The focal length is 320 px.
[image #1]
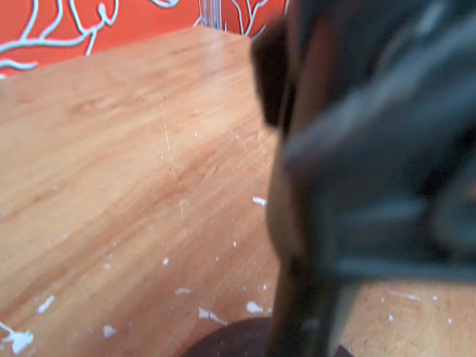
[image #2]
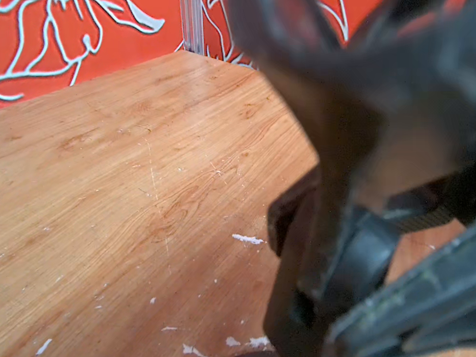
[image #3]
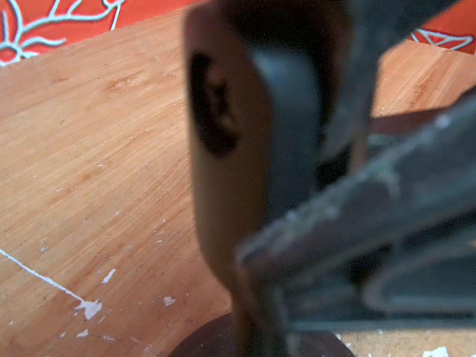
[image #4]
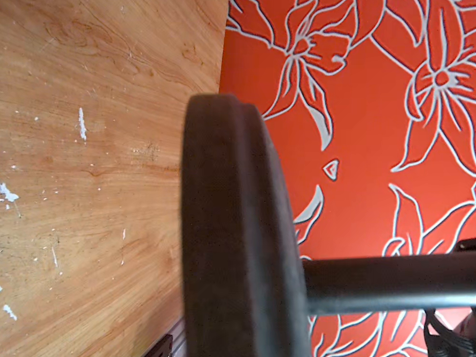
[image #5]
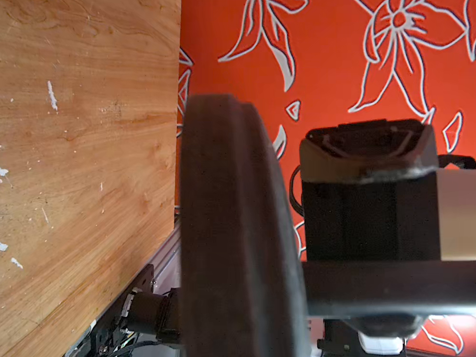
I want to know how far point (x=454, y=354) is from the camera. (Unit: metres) 0.833 metres.
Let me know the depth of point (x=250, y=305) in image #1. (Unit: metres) 0.190 metres.
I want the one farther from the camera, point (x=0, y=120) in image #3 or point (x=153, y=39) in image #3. Point (x=153, y=39) in image #3.
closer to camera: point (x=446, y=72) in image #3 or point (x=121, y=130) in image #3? Point (x=121, y=130) in image #3.
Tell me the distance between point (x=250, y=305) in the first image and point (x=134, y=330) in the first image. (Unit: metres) 0.065 metres.
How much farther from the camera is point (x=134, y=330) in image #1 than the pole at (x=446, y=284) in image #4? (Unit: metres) 0.083 metres.
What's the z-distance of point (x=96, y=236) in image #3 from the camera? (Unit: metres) 0.232 metres.
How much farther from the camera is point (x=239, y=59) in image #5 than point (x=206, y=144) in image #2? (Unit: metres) 0.340 metres.
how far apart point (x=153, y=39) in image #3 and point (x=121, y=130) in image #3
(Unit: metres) 0.234 metres.
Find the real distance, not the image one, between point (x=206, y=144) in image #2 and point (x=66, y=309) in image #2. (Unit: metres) 0.238 metres.
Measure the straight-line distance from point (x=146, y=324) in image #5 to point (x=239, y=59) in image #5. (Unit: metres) 0.553 metres.
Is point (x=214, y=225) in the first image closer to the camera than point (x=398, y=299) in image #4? No.
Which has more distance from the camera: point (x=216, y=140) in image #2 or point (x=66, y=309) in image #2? Point (x=216, y=140) in image #2.
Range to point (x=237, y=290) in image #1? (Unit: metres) 0.198 metres.
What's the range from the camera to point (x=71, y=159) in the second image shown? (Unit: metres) 0.384 metres.
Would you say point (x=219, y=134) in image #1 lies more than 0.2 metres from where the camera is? Yes.
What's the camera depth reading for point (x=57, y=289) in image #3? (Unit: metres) 0.203 metres.
